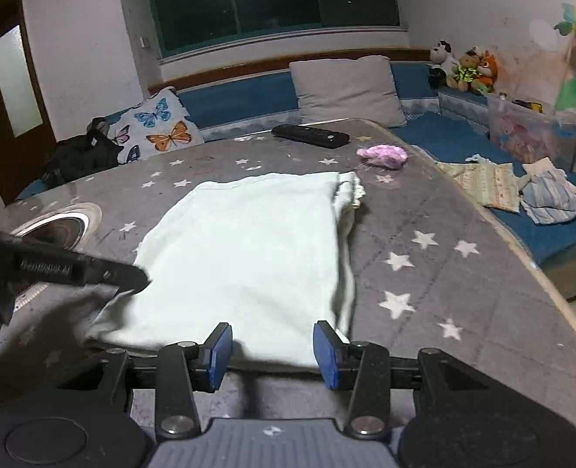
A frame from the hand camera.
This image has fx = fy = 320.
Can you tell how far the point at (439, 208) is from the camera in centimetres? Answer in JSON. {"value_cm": 28.4}
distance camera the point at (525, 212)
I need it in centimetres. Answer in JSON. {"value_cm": 78.2}
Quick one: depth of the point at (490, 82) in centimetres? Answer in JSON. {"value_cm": 138.9}
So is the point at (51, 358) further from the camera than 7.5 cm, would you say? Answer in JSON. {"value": true}
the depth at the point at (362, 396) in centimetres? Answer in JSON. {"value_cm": 6.5}
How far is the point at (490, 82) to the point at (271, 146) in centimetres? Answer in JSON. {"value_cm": 159.8}
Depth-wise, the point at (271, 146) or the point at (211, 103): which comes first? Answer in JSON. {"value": "point at (271, 146)"}
